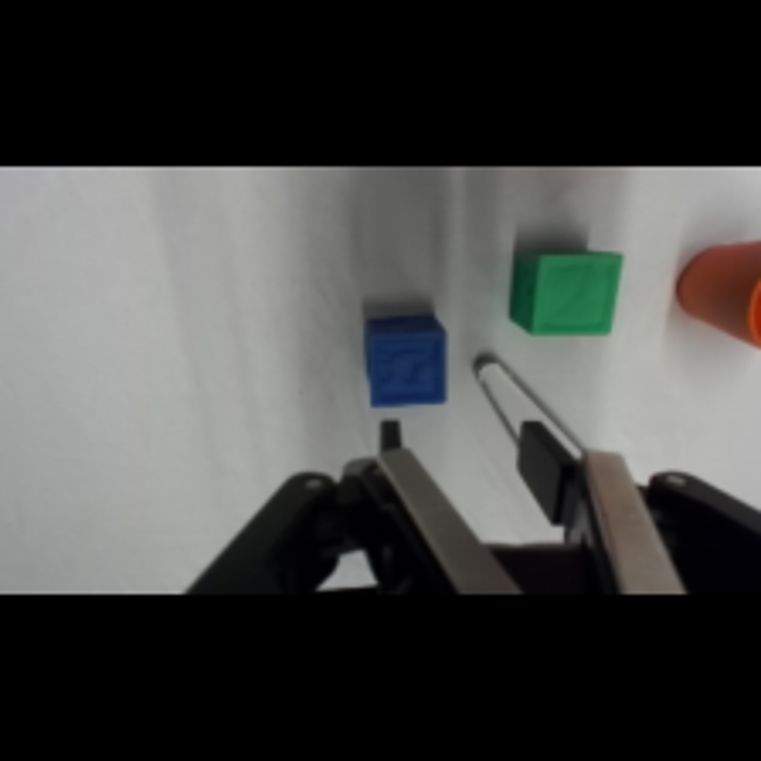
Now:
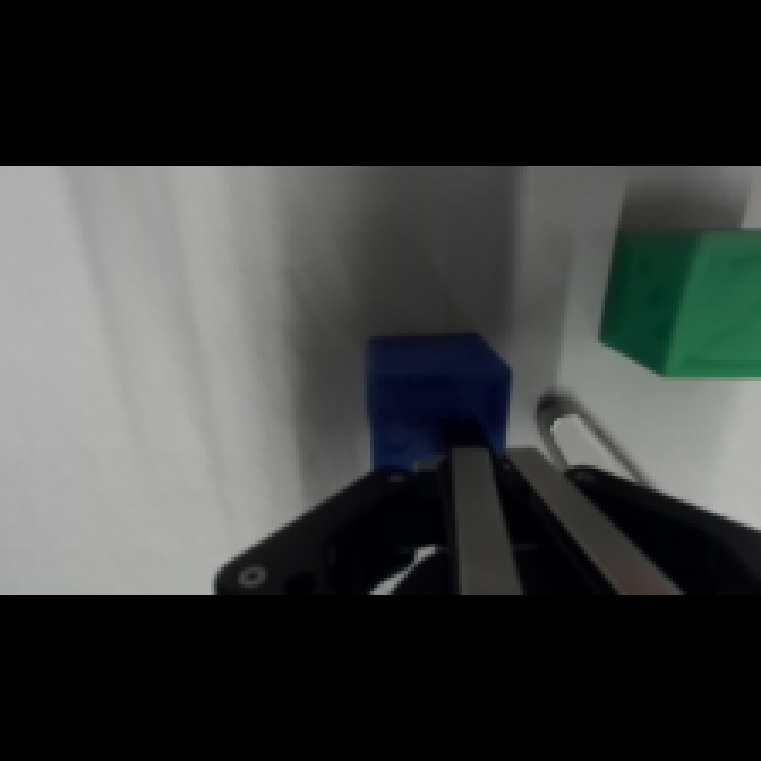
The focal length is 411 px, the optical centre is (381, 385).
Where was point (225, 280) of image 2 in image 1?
[277, 285]
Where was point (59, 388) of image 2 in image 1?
[171, 355]
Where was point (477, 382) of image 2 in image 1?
[426, 339]
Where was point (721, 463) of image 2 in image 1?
[597, 398]
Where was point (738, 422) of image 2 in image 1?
[605, 370]
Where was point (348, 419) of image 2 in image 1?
[353, 372]
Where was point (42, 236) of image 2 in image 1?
[168, 261]
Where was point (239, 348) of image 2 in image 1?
[284, 327]
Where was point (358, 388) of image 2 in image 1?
[359, 352]
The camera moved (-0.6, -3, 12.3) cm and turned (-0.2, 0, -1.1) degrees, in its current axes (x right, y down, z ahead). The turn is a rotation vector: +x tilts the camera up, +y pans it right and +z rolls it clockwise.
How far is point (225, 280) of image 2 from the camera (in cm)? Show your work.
In image 1: (277, 285)
Lens distortion: small
With the camera's turn undone = (277, 285) rotated by (0.2, 0, 1.1) degrees = (279, 281)
Disparity in x = 279 - 225 = 54 px
Pixels from centre = 279 - 381 = -102 px
Depth = (focal length * move right - pixels from centre * move ahead) / disparity = (411 * (-0.6) - (-102) * 12.3) / 54 = (-246.6 - (-1254.6)) / 54 = 1008 / 54 = 18.7 cm
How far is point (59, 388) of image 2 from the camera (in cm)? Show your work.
In image 1: (171, 355)
Lens distortion: small
With the camera's turn undone = (171, 355) rotated by (0.2, 0, 1.1) degrees = (172, 350)
Disparity in x = 172 - 59 = 113 px
Pixels from centre = 172 - 381 = -209 px
Depth = (focal length * move right - pixels from centre * move ahead) / disparity = (411 * (-0.6) - (-209) * 12.3) / 113 = (-246.6 - (-2570.7)) / 113 = 2324.1 / 113 = 20.6 cm
